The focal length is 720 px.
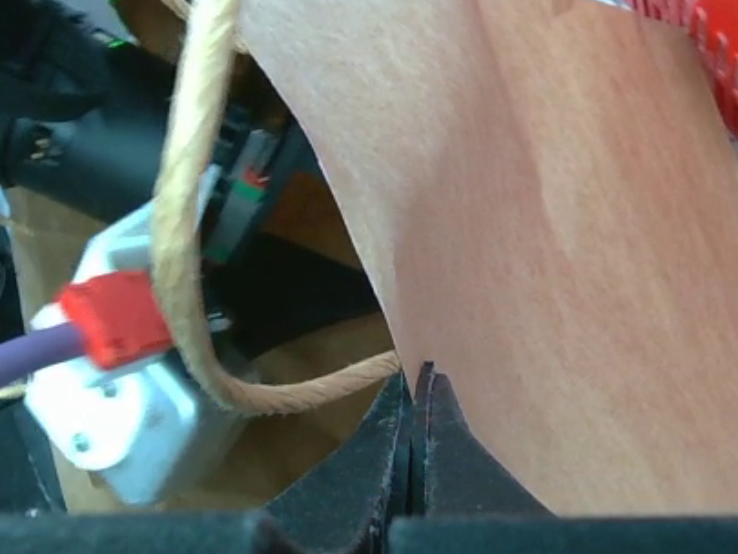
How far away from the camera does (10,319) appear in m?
0.577

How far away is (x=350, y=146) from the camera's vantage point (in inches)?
6.21

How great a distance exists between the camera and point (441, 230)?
17.1 centimetres

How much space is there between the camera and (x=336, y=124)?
0.519 feet

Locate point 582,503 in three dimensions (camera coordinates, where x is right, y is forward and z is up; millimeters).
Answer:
(56, 182, -60)

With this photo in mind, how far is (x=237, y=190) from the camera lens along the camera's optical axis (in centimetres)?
20.6

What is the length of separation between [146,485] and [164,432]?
0.053ft

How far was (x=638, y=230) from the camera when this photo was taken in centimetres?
24.9

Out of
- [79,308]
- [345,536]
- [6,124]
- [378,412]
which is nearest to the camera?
[345,536]

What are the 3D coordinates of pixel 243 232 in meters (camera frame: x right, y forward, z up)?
(-0.035, 0.210, 0.013)

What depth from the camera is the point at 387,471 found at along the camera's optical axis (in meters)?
0.092

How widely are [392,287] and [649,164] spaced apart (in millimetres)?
168

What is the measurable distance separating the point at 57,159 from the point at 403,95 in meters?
0.111

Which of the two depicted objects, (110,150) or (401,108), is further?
(110,150)

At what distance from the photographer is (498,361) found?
0.579 feet

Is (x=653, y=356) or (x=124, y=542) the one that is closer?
(x=124, y=542)

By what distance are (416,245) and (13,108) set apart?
126 mm

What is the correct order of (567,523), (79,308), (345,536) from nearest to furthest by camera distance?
(567,523) < (345,536) < (79,308)

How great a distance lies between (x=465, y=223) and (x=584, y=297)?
0.058m

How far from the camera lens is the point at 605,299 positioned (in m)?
0.223

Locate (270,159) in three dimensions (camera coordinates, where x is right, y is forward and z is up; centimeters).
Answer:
(-2.7, 20.6, 3.3)

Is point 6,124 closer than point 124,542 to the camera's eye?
No
